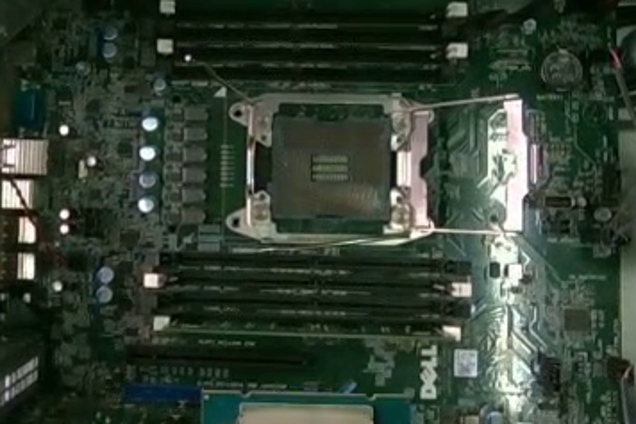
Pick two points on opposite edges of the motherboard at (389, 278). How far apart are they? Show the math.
True size ≈ 30.6 cm
Opposite edges: (2, 271), (619, 283)
Size in pixels = sqrt((619 - 2)^2 + (283 - 271)^2) = 617 px
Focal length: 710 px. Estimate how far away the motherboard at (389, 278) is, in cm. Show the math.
Depth = focal length * true size / size in pixels = 710 * 30.6 / 617 = 35.2 cm
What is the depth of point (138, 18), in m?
0.369
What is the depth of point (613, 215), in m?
0.347
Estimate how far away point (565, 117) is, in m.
0.357
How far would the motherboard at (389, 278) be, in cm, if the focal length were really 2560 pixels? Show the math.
Depth = focal length * true size / size in pixels = 2560 * 30.6 / 617 = 127.0 cm
